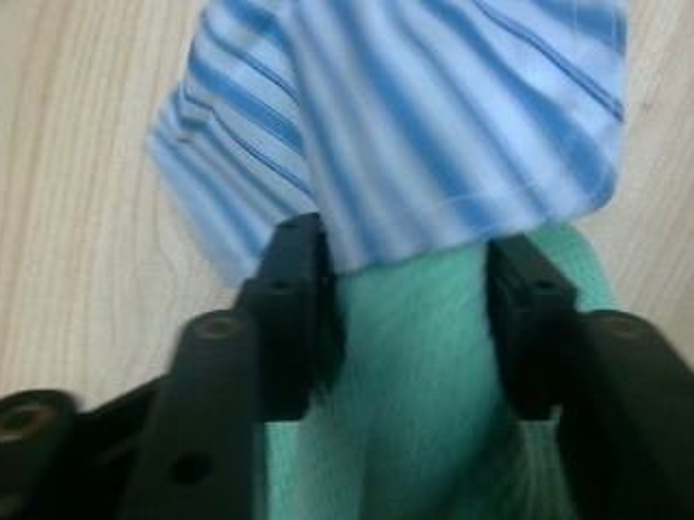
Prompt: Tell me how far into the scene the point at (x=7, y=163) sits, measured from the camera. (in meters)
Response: About 0.154 meters.

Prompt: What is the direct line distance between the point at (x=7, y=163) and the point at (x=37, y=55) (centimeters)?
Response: About 3.6 centimeters.

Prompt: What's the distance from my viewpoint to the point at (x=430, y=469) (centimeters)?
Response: I'd estimate 7.9 centimeters.

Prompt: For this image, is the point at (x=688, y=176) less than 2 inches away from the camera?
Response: No.

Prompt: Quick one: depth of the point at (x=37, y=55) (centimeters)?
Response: Depth: 14.9 centimeters.

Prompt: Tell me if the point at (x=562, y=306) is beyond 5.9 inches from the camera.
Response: No.

